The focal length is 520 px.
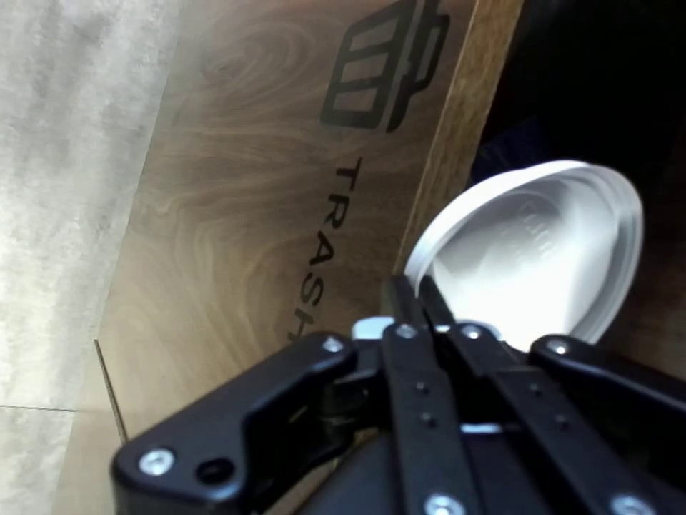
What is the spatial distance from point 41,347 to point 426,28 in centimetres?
67.8

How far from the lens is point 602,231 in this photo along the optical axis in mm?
185

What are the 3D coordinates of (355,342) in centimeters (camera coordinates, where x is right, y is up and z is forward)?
(0.3, -2.1, 13.3)

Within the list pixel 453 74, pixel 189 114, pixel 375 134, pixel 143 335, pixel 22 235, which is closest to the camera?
pixel 453 74

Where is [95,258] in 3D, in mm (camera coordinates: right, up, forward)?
(-333, -1, 687)

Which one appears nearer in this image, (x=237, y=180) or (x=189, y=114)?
(x=237, y=180)

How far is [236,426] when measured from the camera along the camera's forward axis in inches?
3.63

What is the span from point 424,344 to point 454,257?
62 millimetres

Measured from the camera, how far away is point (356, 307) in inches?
7.49

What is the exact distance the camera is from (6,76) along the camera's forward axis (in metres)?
0.595

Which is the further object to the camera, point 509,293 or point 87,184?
point 87,184

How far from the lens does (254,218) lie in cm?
28.9

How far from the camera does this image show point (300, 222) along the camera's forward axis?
242mm

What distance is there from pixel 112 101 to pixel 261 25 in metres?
0.392

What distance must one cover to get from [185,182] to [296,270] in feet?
0.770

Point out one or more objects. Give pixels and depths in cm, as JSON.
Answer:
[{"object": "white lid", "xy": [530, 244], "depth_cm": 18.4}]

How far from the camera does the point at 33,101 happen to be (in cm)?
61.4

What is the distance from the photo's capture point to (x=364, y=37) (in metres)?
0.231
